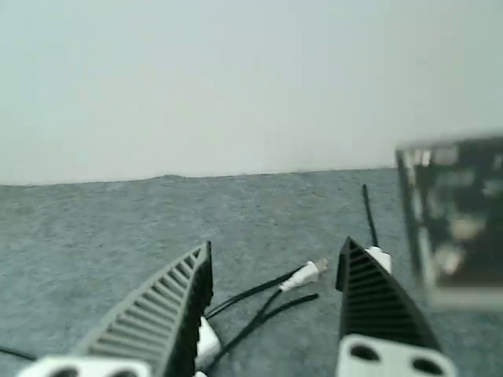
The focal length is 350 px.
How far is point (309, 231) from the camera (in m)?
0.408
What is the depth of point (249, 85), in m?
0.431
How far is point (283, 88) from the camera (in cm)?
43.5
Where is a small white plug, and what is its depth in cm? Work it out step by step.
Location: (308, 274)
Edge pixels: (289, 290), (326, 259)
Size in pixels = √((326 - 289)² + (290 - 259)²) = 48 px
Real size ≈ 4.7 cm
Depth = focal length · real size / size in pixels = 350 · 4.7 / 48 = 34.3 cm
